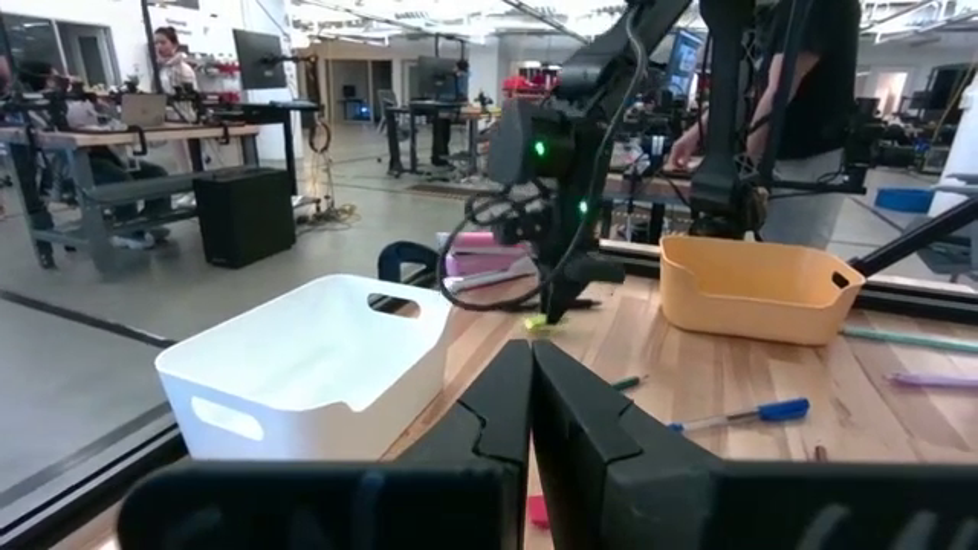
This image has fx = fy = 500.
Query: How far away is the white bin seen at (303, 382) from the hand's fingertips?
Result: 15.1 in
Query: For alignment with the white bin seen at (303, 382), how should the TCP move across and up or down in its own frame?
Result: left: 7.1 in, down: 7.2 in
